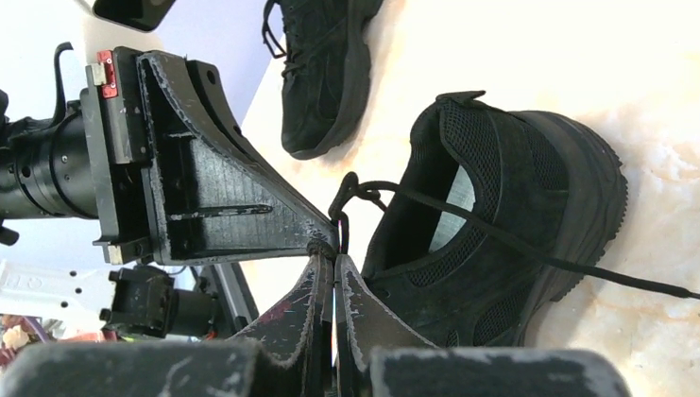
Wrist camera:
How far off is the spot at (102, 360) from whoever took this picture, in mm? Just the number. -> 32
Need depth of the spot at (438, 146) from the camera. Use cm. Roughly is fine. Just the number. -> 22
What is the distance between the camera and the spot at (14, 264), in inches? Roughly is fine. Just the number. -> 17
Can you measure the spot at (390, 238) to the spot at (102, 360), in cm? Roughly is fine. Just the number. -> 20
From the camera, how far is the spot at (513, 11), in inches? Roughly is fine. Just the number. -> 13
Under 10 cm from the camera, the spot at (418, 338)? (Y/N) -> Y
